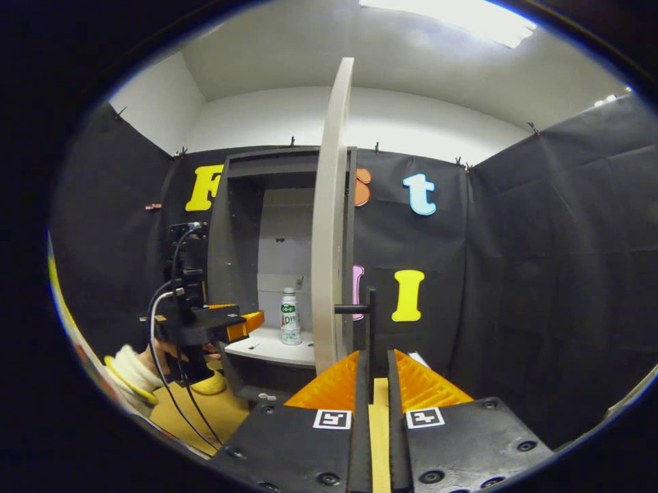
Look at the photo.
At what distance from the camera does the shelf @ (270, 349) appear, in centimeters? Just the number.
51.0
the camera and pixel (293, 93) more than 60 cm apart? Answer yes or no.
Yes.
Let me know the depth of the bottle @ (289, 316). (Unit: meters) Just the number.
0.568
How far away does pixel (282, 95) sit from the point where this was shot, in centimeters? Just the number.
117.3
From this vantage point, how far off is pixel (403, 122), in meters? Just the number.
1.062
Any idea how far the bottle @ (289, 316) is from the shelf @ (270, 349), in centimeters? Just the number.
11.9
